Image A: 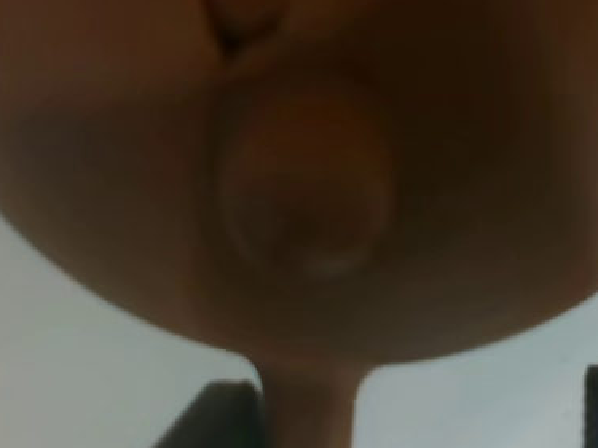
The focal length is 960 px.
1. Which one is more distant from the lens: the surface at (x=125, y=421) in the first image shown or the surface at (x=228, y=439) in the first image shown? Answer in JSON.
{"answer": "surface at (x=125, y=421) in the first image shown"}
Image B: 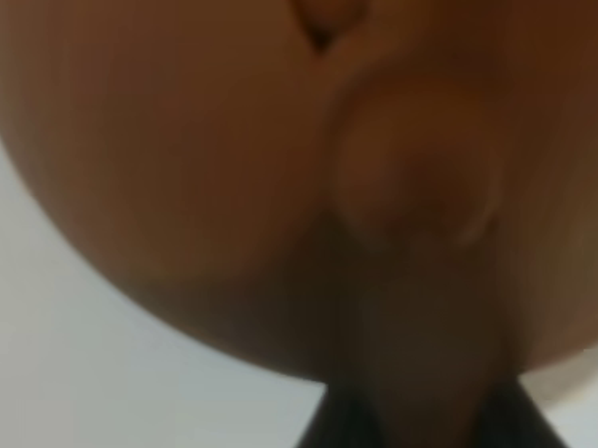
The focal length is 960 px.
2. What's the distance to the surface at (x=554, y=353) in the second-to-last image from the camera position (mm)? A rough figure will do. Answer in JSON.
{"answer_mm": 188}
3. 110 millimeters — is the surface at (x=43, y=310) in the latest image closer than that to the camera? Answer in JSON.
{"answer": false}
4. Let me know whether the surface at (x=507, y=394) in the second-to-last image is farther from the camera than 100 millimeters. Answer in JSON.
{"answer": true}
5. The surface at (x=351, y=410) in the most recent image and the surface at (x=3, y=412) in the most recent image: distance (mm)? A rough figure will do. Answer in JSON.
{"answer_mm": 188}
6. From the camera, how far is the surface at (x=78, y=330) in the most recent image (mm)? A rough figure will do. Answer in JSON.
{"answer_mm": 264}
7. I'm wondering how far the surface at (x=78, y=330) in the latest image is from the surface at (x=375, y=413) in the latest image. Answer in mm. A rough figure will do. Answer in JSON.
{"answer_mm": 172}
